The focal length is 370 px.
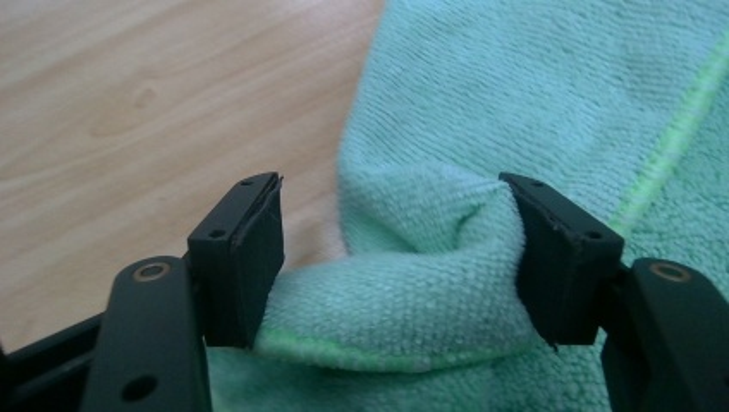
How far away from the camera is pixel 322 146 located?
128 millimetres

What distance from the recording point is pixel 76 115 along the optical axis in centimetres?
14.6

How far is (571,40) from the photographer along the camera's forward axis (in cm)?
12.0

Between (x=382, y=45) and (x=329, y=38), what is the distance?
0.027 metres

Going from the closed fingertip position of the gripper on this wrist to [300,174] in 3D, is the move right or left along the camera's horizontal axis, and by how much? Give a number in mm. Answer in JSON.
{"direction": "left", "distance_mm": 32}

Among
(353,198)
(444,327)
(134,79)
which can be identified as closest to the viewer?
(444,327)

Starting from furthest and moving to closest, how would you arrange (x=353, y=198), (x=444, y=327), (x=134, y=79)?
(x=134, y=79) → (x=353, y=198) → (x=444, y=327)

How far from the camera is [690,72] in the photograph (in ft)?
0.340

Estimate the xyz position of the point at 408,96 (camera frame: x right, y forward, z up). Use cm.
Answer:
(1.4, 11.7, 3.4)

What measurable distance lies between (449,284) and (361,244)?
0.090ft

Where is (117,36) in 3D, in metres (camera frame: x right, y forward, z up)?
(-0.106, 0.158, 0.073)

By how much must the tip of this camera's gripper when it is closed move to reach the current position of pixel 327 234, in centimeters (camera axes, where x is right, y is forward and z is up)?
(-2.1, 0.5, -0.7)

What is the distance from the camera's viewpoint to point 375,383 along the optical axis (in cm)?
8.4

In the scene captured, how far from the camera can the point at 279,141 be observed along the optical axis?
131mm

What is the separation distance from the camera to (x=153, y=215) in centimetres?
12.7

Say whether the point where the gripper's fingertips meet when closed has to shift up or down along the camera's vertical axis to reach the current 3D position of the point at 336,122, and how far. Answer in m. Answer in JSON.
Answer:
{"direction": "up", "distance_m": 0.031}

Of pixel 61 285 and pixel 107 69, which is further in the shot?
pixel 107 69

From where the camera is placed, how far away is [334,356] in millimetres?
78

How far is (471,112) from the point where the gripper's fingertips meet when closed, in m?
0.038

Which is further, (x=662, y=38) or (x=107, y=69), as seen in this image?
(x=107, y=69)

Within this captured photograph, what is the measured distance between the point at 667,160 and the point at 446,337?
75 mm

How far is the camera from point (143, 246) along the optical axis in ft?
0.407

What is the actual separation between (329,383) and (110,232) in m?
0.094

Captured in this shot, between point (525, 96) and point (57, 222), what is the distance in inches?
6.43

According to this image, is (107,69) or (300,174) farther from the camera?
(107,69)

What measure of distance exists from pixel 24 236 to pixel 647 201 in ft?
0.640

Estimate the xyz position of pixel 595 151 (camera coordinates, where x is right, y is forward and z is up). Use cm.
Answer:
(6.3, 10.1, 1.5)
